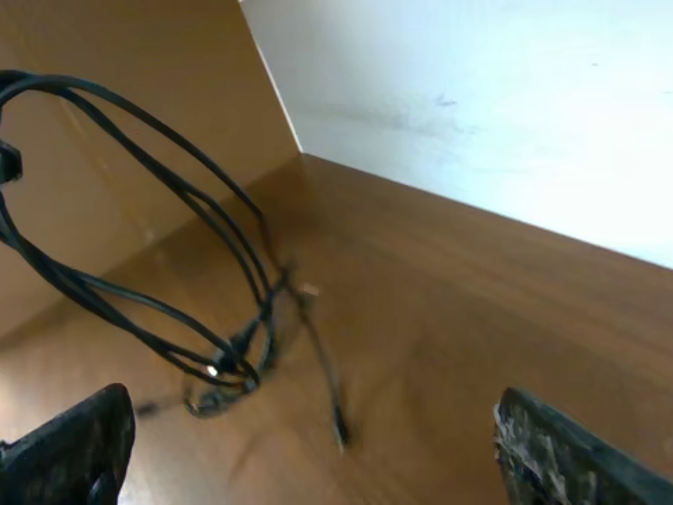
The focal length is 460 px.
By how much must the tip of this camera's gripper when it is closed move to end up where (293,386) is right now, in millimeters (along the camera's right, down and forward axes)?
(-48, 128, 457)

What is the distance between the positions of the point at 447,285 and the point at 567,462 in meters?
0.550

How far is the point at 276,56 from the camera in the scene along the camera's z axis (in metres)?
0.971

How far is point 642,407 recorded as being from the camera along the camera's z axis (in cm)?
41.2

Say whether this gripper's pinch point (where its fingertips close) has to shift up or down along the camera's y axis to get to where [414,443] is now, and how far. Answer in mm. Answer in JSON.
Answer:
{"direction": "down", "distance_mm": 152}

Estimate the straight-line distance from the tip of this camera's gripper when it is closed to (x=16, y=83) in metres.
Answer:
0.248

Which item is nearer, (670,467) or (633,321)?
(670,467)

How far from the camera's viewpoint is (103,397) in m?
0.083

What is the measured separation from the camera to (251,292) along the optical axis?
2.407ft

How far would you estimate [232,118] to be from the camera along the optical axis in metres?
1.019

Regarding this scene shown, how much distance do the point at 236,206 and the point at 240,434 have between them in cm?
59.3

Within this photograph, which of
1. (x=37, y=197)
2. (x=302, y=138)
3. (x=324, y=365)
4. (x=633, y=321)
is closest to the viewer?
(x=633, y=321)

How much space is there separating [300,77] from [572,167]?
58.9 centimetres

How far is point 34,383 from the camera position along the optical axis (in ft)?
2.355

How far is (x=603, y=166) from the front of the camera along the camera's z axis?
0.517 metres

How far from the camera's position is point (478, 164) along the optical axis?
0.674 m

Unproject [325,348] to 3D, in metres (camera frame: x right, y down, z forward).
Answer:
(-0.014, 0.123, 0.585)

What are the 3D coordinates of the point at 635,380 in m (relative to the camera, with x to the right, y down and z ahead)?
(0.277, 0.119, 0.433)

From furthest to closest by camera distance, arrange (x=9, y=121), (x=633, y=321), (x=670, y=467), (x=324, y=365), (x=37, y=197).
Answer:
(x=37, y=197) > (x=9, y=121) > (x=324, y=365) > (x=633, y=321) > (x=670, y=467)

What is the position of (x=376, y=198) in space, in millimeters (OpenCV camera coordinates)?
(73, -100, 847)

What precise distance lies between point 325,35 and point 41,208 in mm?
630

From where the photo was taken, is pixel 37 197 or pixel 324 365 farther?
pixel 37 197

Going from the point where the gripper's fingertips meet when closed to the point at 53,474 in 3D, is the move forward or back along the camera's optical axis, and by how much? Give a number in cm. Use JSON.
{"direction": "back", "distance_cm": 3.0}

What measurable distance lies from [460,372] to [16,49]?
0.878 m

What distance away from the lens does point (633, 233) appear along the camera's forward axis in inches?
21.03

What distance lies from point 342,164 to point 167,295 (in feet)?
1.519

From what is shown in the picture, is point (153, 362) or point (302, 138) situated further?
point (302, 138)
